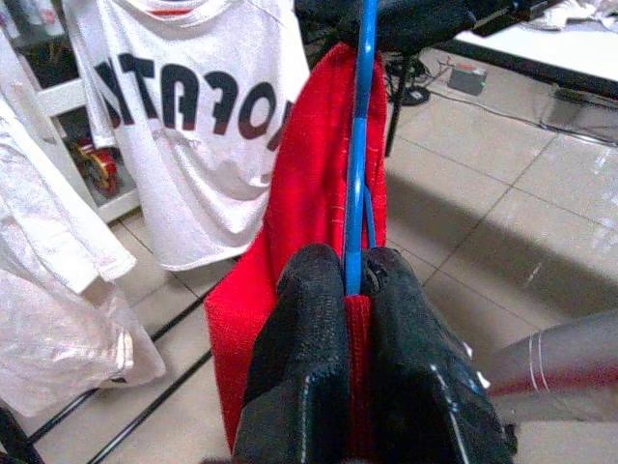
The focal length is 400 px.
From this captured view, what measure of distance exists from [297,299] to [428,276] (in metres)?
1.153

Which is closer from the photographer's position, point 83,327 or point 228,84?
point 83,327

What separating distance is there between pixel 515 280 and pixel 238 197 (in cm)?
85.5

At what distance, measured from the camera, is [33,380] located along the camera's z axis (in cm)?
46.4

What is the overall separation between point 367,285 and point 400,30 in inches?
4.79

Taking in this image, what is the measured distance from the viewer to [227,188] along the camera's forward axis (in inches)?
30.18

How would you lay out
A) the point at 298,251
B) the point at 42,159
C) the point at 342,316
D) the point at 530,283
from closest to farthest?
the point at 342,316
the point at 298,251
the point at 42,159
the point at 530,283

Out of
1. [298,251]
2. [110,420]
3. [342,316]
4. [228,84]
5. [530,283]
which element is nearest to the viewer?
[342,316]

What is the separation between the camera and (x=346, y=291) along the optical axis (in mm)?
81

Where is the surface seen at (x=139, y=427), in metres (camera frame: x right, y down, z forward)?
(-0.368, 0.417, 0.834)

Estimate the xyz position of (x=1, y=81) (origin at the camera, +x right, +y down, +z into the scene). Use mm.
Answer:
(-663, -323, 835)

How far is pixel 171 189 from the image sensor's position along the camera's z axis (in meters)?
0.741

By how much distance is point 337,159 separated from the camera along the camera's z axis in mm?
147

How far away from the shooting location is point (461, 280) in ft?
3.770

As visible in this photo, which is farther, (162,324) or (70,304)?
(162,324)

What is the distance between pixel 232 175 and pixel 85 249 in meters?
0.332

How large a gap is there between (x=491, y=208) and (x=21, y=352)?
134.8 centimetres

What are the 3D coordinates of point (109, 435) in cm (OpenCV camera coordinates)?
(-42.7, 42.9, 82.5)

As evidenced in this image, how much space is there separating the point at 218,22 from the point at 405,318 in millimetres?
647

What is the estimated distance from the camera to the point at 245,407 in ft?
0.201

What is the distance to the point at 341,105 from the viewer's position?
147mm

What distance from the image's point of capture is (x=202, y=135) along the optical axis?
2.296 feet
